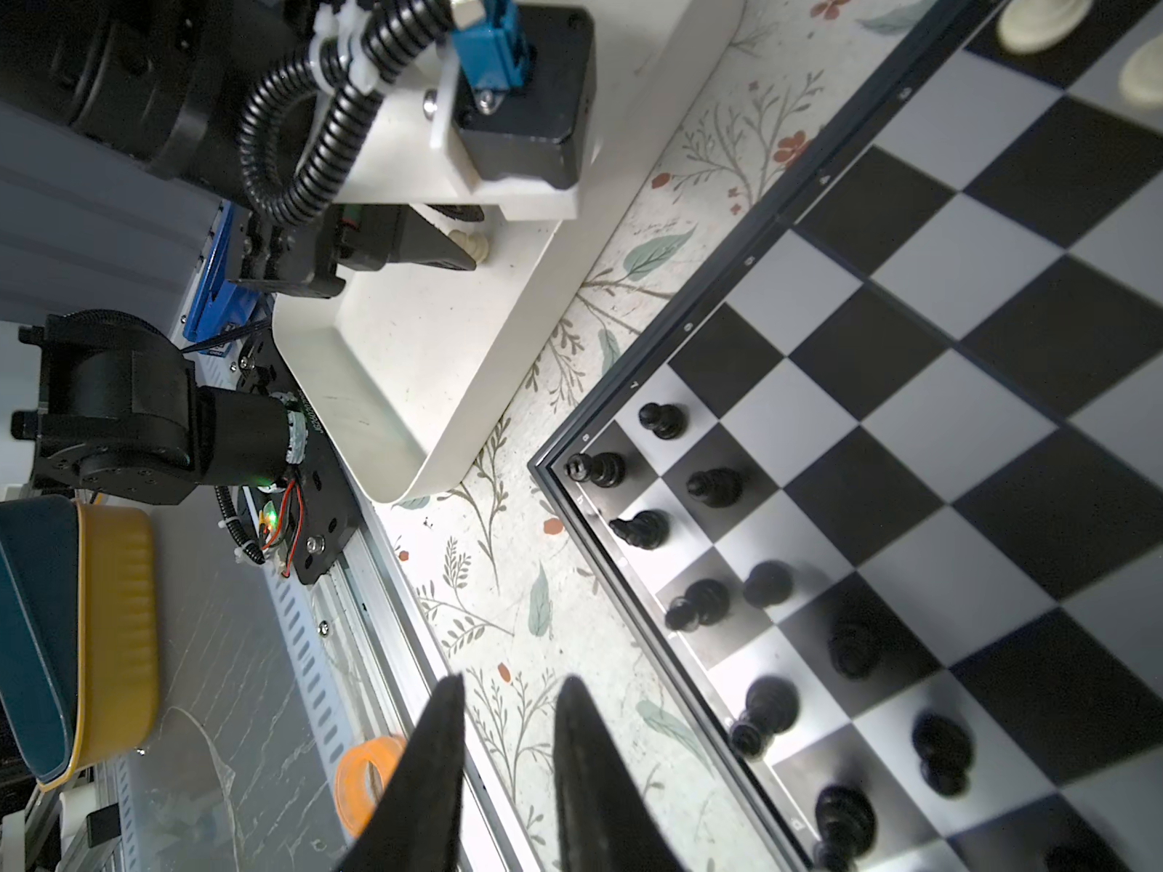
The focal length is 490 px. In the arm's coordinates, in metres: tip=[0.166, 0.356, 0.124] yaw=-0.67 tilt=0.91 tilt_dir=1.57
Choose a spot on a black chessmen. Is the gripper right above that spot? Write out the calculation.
Black chessmen: at (940, 740)
Going straight down, the gripper lands at: (675, 628)
Offset right in the picture ≈ 0.066 m
Offset up in the picture ≈ -0.017 m
Picture right, in the arm's axes = (cos(yaw), sin(yaw)) = (cos(-0.67), sin(-0.67)) = (0.784, -0.621)
Picture up, in the arm's axes = (-sin(yaw), cos(yaw)) = (0.621, 0.784)
Move = offset right · picture right + offset up · picture up = 0.066 · (0.784, -0.621) + (-0.017) · (0.621, 0.784) = (0.041, -0.054) m
Target = tip + move = (0.166, 0.356) + (0.041, -0.054) = (0.207, 0.302) m
Length of the move = √(0.041² + (-0.054)²) = 0.068 m
Lined up (within 0.02 m)? 0.068 ≥ 0.02, so no
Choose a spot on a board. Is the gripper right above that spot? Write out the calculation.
Board: at (945, 349)
Going straight down, the gripper lands at: (675, 628)
Offset right in the picture ≈ 0.078 m
Offset up in the picture ≈ 0.075 m
Picture right, in the arm's axes = (cos(yaw), sin(yaw)) = (cos(-0.67), sin(-0.67)) = (0.784, -0.621)
Picture up, in the arm's axes = (-sin(yaw), cos(yaw)) = (0.621, 0.784)
Move = offset right · picture right + offset up · picture up = 0.078 · (0.784, -0.621) + 0.075 · (0.621, 0.784) = (0.108, 0.010) m
Target = tip + move = (0.166, 0.356) + (0.108, 0.010) = (0.274, 0.366) m
Length of the move = √(0.108² + 0.010²) = 0.108 m
Lined up (within 0.02 m)? 0.108 ≥ 0.02, so no
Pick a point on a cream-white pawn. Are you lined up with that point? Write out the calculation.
Cream-white pawn: at (1023, 34)
Going straight down, the gripper lands at: (675, 628)
Offset right in the picture ≈ 0.103 m
Offset up in the picture ≈ 0.147 m
Picture right, in the arm's axes = (cos(yaw), sin(yaw)) = (cos(-0.67), sin(-0.67)) = (0.784, -0.621)
Picture up, in the arm's axes = (-sin(yaw), cos(yaw)) = (0.621, 0.784)
Move = offset right · picture right + offset up · picture up = 0.103 · (0.784, -0.621) + 0.147 · (0.621, 0.784) = (0.172, 0.051) m
Target = tip + move = (0.166, 0.356) + (0.172, 0.051) = (0.338, 0.407) m
Length of the move = √(0.172² + 0.051²) = 0.179 m
Lined up (within 0.02 m)? 0.179 ≥ 0.02, so no
